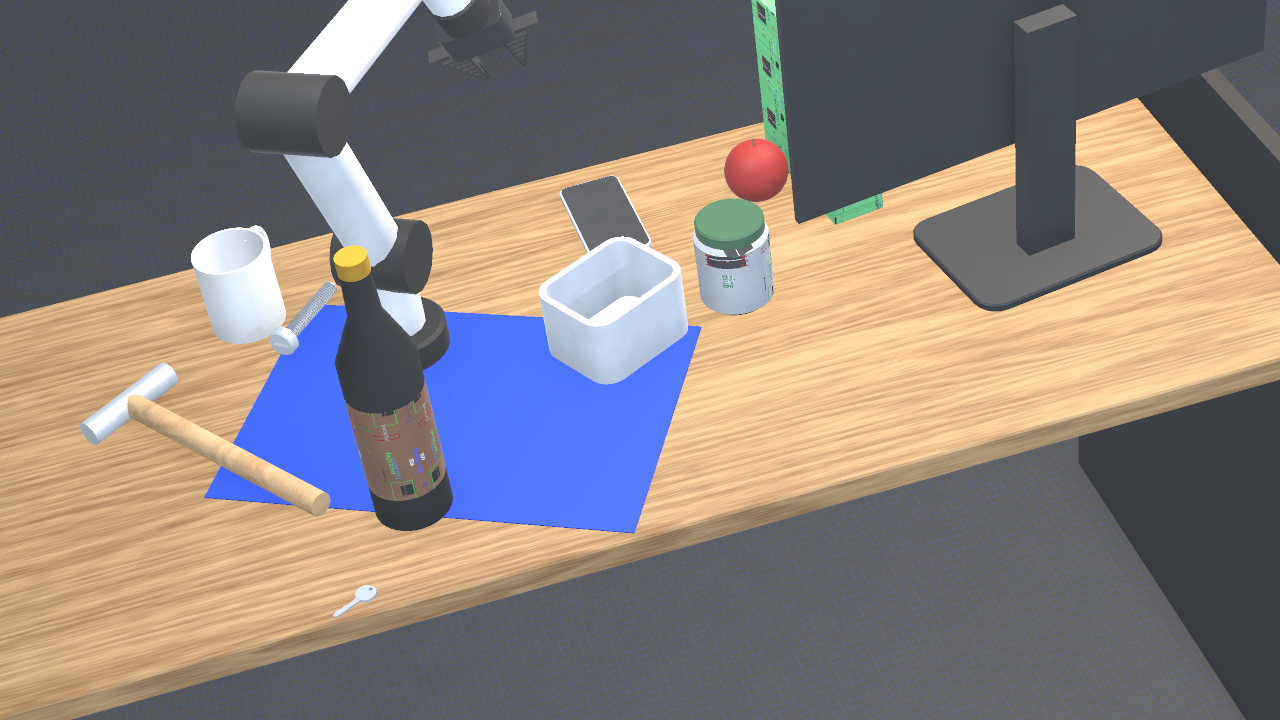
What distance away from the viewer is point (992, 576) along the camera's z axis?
2904 millimetres

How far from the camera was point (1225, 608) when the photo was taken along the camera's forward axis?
2.64 metres

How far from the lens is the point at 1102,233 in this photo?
229.6cm

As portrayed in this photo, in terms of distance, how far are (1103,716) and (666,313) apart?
86.9 cm

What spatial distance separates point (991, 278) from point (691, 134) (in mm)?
1560

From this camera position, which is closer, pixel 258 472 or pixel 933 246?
pixel 258 472

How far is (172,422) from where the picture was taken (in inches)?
87.28

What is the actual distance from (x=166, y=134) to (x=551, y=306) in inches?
76.67

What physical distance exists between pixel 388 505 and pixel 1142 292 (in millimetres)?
788

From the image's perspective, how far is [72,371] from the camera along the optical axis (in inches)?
92.21

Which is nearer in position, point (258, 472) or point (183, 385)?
point (258, 472)

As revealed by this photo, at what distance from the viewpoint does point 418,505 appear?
6.800 feet

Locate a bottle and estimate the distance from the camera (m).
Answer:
(388, 405), 1.991 m

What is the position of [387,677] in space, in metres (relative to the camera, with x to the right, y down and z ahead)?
(-0.331, 0.417, 2.896)

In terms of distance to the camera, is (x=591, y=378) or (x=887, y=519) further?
(x=887, y=519)

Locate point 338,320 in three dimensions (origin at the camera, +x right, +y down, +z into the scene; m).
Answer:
(-0.321, -0.042, 2.353)

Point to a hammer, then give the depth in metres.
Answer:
(197, 439), 2.194 metres

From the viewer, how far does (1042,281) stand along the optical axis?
2.25 meters

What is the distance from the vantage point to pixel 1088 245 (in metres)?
2.28
